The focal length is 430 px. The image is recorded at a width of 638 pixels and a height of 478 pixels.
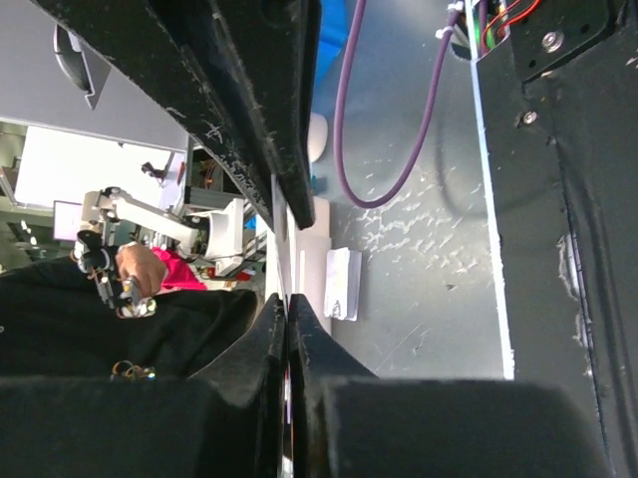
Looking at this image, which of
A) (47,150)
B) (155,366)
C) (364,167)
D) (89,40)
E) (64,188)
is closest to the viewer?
(89,40)

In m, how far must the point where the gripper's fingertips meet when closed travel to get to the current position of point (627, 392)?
0.237

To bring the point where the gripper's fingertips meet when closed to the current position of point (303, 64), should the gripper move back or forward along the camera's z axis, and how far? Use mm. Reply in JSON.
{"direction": "back", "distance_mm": 34}

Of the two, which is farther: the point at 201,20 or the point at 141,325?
the point at 141,325

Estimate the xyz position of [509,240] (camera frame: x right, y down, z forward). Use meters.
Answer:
(0.150, 0.001, 0.349)

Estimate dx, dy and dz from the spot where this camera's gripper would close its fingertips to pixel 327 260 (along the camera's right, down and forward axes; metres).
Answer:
(0.021, 0.009, 0.435)

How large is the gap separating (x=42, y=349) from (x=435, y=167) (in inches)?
33.46

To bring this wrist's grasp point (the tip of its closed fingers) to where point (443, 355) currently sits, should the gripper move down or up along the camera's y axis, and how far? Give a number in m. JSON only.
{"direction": "down", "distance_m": 0.086}

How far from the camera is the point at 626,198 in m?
0.279

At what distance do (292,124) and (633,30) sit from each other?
11.34 inches

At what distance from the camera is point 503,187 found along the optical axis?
35.9 cm

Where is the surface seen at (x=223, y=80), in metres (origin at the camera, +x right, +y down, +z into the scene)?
(-0.023, -0.038, 0.103)

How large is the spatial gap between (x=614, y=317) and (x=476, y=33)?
273 millimetres

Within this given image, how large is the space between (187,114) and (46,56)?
7.698ft

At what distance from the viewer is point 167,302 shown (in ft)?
3.215

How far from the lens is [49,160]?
243.7cm

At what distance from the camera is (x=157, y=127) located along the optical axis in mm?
2121

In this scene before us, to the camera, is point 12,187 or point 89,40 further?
point 12,187

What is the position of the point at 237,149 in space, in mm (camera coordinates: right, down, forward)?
(-22, -24, 118)

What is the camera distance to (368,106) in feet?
1.862

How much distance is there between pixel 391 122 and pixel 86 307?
2.539ft

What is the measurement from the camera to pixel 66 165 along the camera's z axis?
8.153 ft

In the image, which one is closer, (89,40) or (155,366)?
(89,40)

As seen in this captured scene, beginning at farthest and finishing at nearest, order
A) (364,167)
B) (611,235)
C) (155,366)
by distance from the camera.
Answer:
1. (155,366)
2. (364,167)
3. (611,235)

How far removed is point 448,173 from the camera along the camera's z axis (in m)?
0.419

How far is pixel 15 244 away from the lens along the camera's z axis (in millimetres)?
4831

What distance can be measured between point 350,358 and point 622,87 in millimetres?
301
